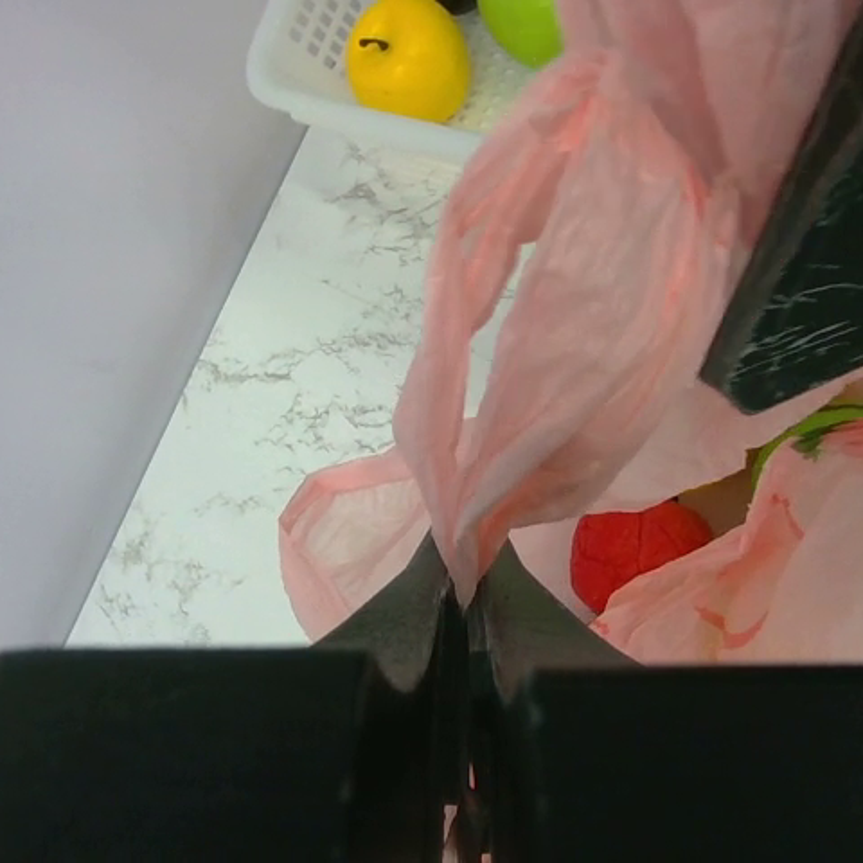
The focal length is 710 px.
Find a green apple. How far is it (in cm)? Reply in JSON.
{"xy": [525, 26], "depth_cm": 39.4}
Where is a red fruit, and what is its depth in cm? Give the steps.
Pixel: (617, 547)
Edges: (572, 578), (682, 506)
Span in the image = √((682 − 572)² + (578 − 506)²) = 131 px
Real span ≈ 6.3 cm
Distance = focal length × real span ÷ span in the image = 710 × 6.3 ÷ 131 = 34.1 cm
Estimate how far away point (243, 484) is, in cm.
52.4
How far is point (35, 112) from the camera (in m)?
0.43
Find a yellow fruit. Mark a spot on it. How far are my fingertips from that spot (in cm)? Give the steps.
Where the fingertips would meet: at (466, 522), depth ≈ 14.9 cm
Yellow fruit: at (410, 67), depth ≈ 42.8 cm
Forward = object depth − fingertip depth = 42.8 − 14.9 = 27.9 cm
Right of the fingertips ≈ -3.7 cm
Down from the fingertips ≈ -24.3 cm
Total distance = √(forward² + right² + down²) = √(27.9² + (-3.7)² + (-24.3)²) = 37.2 cm
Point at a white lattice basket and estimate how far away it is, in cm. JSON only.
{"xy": [297, 80], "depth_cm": 44.8}
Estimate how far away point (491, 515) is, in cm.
11.5
